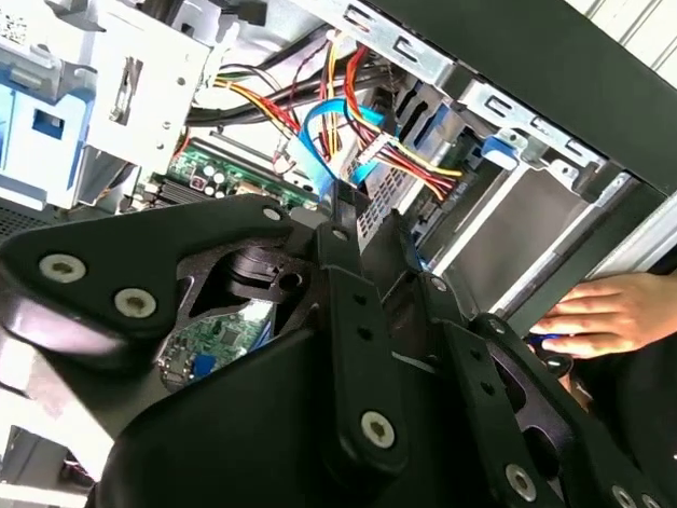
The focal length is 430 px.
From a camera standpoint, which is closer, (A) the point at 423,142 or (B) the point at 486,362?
(B) the point at 486,362

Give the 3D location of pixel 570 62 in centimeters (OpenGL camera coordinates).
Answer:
(9.3, 7.7, -16.9)

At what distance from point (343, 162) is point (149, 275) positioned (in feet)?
0.97

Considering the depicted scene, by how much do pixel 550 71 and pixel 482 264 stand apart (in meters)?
0.17

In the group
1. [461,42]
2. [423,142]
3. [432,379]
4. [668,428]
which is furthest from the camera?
[668,428]

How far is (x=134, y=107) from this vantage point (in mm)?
175

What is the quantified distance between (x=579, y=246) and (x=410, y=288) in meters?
0.14

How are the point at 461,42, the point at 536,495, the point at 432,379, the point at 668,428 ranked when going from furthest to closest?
the point at 668,428
the point at 461,42
the point at 432,379
the point at 536,495

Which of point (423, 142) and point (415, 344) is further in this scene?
point (423, 142)

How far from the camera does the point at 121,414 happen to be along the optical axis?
0.208 feet

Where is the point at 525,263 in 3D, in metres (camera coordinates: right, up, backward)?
(0.118, -0.006, -0.269)

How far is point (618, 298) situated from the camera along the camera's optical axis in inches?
17.67

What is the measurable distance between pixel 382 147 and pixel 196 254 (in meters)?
0.13

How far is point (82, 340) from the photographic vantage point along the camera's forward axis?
63 mm

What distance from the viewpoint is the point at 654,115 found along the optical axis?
18.5 centimetres

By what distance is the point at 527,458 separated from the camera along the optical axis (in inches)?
2.89

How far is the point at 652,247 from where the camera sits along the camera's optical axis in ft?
1.48

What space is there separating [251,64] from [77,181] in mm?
174

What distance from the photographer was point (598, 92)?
177 millimetres

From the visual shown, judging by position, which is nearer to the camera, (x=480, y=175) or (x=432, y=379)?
(x=432, y=379)

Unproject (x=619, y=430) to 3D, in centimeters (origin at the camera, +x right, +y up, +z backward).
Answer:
(42.3, -26.6, -63.7)

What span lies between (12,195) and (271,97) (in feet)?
0.52

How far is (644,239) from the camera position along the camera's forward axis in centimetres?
44.6
